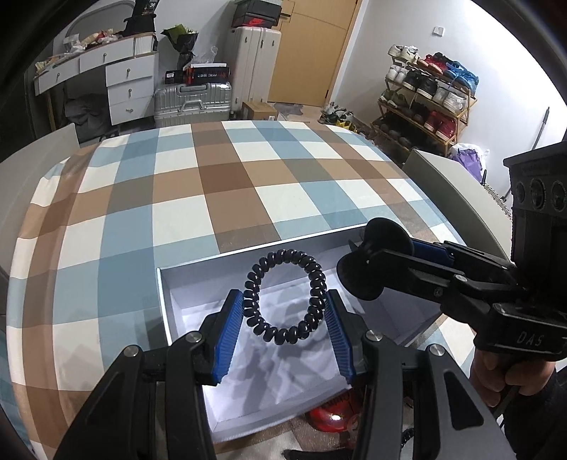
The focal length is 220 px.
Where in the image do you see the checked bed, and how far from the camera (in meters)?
(177, 197), 0.229 meters

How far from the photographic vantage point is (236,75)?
3.617 ft

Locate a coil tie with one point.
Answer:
(283,295)

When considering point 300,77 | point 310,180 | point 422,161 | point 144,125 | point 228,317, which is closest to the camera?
point 228,317

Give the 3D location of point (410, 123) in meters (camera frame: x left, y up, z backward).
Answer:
(-0.935, 0.878, -1.238)

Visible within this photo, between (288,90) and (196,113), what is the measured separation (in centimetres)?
120.7

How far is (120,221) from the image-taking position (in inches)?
7.49

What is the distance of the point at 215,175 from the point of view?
26.7 cm

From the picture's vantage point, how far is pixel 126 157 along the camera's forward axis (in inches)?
10.33

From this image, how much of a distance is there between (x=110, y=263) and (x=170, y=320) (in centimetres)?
12.3

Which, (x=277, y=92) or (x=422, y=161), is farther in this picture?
(x=277, y=92)

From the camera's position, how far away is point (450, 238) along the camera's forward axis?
0.30 metres

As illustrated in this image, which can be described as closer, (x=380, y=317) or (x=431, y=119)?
(x=380, y=317)

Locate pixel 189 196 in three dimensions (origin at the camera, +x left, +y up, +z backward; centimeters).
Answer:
(11.0, 5.4, -23.4)

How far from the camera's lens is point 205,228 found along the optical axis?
0.21 metres

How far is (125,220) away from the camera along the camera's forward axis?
0.19 m

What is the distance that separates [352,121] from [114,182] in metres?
1.99

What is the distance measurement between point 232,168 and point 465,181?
0.57 metres

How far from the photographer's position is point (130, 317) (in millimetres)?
137

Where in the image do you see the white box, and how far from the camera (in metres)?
(254, 377), 0.134 metres
